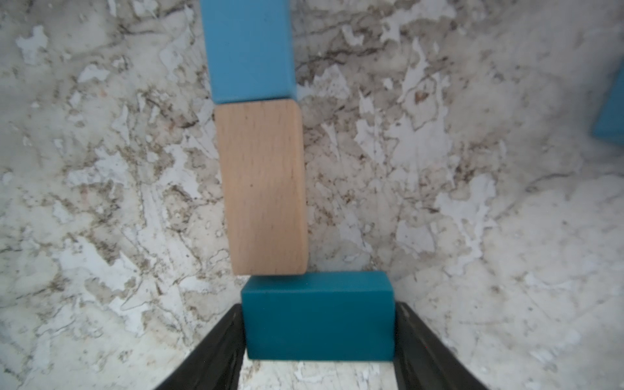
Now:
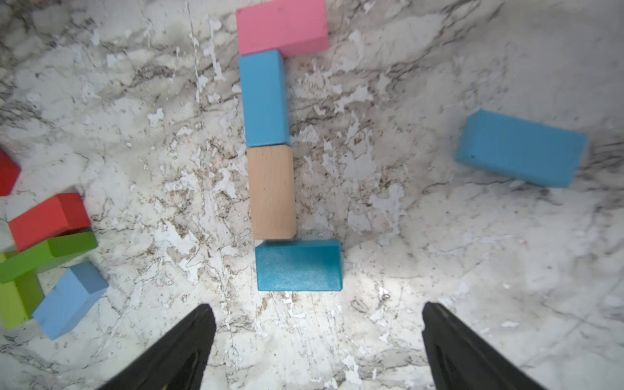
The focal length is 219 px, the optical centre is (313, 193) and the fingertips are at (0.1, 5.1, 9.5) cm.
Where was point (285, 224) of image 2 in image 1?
[291, 248]
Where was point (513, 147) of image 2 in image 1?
out of view
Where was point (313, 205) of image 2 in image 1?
[337, 211]
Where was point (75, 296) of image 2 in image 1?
out of view
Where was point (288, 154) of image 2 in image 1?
[294, 118]
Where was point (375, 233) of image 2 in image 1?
[442, 256]
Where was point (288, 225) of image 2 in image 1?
[297, 251]
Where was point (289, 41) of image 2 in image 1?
out of view
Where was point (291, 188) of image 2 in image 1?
[299, 182]
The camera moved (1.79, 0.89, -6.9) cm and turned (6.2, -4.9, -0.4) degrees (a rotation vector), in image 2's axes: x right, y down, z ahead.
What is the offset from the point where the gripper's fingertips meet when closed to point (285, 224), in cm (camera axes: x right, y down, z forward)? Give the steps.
Match in image 1: (291, 248)
Lens distortion: small
Corrected for the turn = (291, 248) rotated by (-6.2, 4.9, 0.4) degrees = (309, 274)
Disparity in y = 274 - 224 = 50 px
Pixels from centre = 274 - 193 = 81 px
Depth = (focal length * move down - pixels from centre * move ahead) / disparity = (219 * 0.89 - 81 * (-6.9)) / 50 = (194.91 - (-558.9)) / 50 = 753.81 / 50 = 15.1 cm
Right of the camera = (x - centre x) * depth / focal length = (285 - 313) * 15.1 / 219 = -1.9 cm
Down from the camera = (y - centre y) * depth / focal length = (224 - 193) * 15.1 / 219 = 2.1 cm
From the fingertips = (right, down, depth) - fingertips = (-1.9, 2.1, 15.1) - (0.1, 5.1, 9.5) = (-2.0, -3.0, 5.6) cm
Between the fingers? no
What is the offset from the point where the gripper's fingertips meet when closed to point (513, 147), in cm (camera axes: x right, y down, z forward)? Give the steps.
Match in image 1: out of view, so can't triangulate
Estimated depth: about 12.7 cm
Right of the camera: about 11.6 cm
Down from the camera: about -2.5 cm
From the fingertips = (right, down, depth) - fingertips = (11.6, -2.5, 12.7) - (0.1, 5.1, 9.5) = (11.5, -7.6, 3.2) cm
Between the fingers? no
